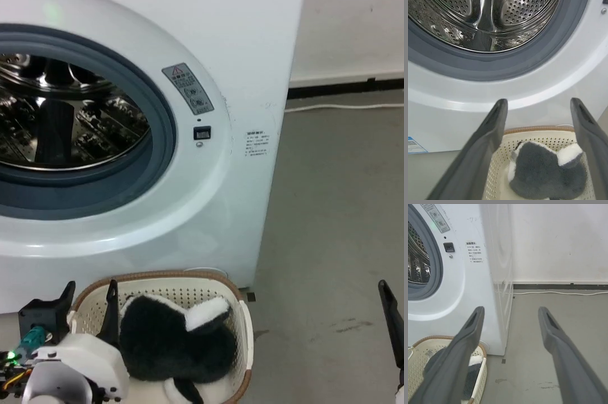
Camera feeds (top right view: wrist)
the spot at 412,160/the plush at 544,176 closer to camera ... plush at 544,176
the plush at 544,176 → the spot at 440,81 length (m) ... 0.314
the spot at 525,60 z-depth (m) ... 0.303
range the spot at 525,159 to the spot at 546,176 (m) ... 0.066
measured distance the spot at 412,160 to the spot at 554,102 (m) ... 0.489
the spot at 586,53 z-depth (m) ... 0.279
